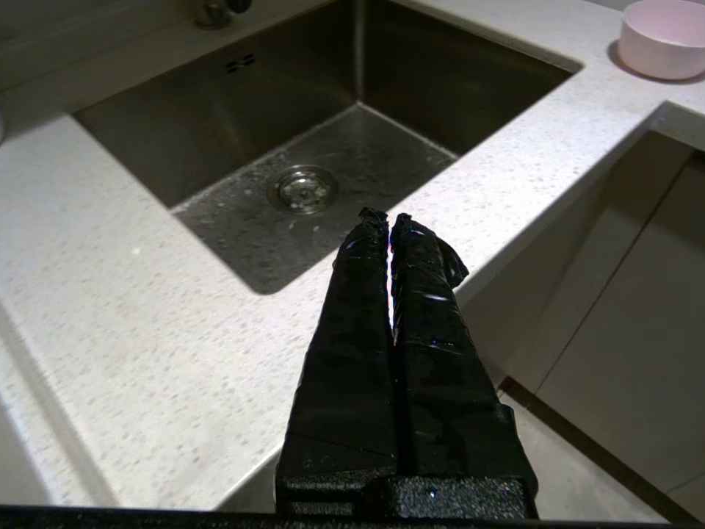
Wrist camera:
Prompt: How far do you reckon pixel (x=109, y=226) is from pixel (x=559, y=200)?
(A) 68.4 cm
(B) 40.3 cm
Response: B

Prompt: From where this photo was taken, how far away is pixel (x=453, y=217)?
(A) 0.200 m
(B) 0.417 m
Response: B

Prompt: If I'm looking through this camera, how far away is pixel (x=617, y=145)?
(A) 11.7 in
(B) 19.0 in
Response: B

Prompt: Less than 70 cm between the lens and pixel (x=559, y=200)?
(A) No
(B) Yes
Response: B

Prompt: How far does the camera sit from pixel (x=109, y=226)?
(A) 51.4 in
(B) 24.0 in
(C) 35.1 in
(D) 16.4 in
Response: D

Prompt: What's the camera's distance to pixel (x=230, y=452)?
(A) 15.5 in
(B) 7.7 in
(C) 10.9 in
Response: C

